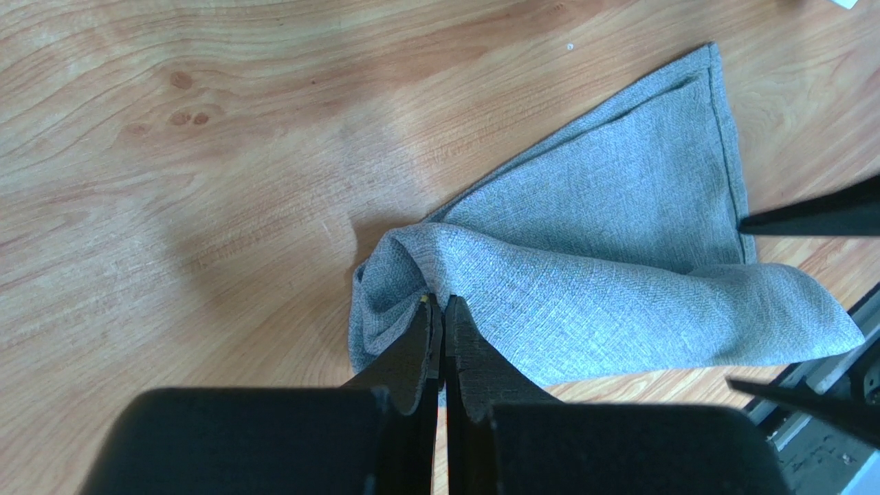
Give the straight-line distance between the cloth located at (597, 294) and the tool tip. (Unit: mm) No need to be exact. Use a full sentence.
The gap between the jaw tips and the cloth located at (597, 294) is about 62 millimetres.
